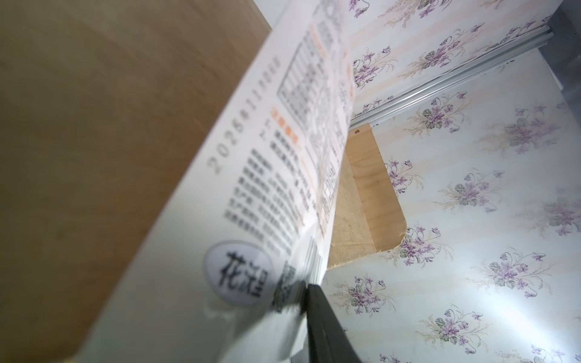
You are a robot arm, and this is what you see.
Weighing the surface at (313, 52) against the surface at (484, 73) for camera distance, the nearer is the surface at (313, 52).
The camera's distance to the surface at (476, 73) is greater than its distance to the surface at (138, 139) by 53.8 cm.
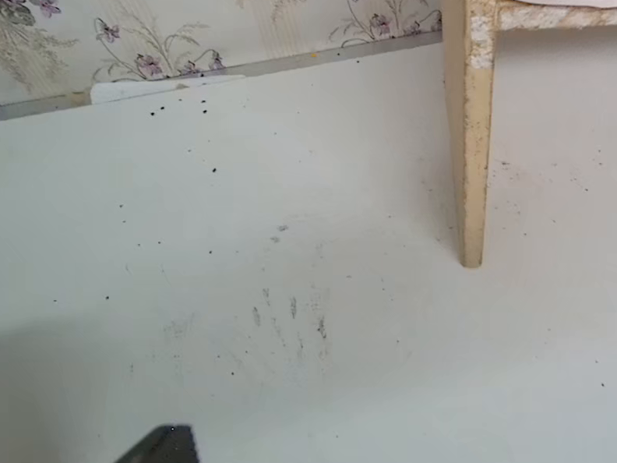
Weighing the surface at (161, 418) against the surface at (32, 243) for camera distance, the nearer is the surface at (161, 418).
The camera's distance to the surface at (277, 167) is greater than its distance to the surface at (162, 411) by 7.9 cm.
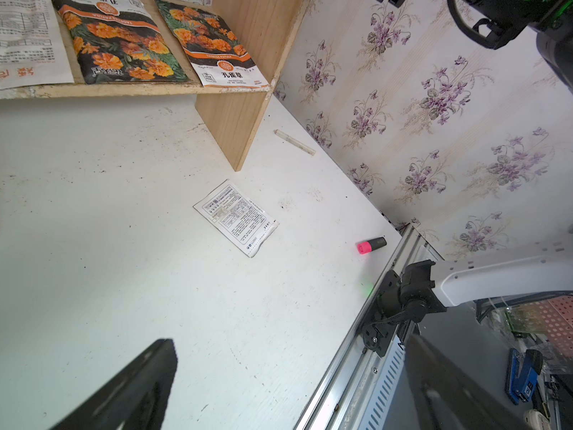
Weighing the surface at (59, 37) against the surface at (374, 381) for camera distance, the nearer is the surface at (59, 37).
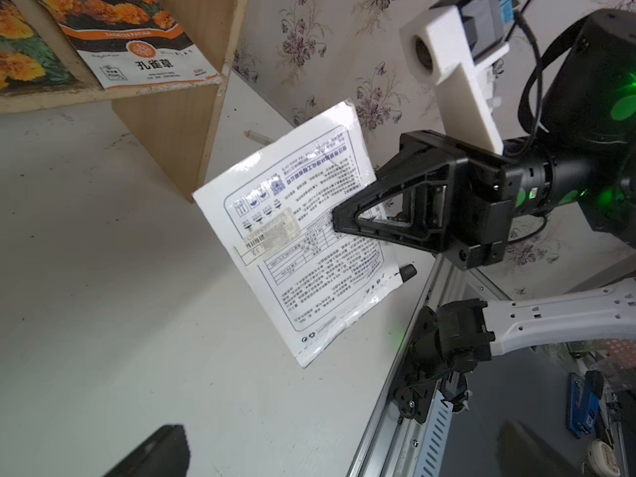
Weighing the surface at (363, 279) against the surface at (230, 435) for camera distance, the nearer is the surface at (363, 279).
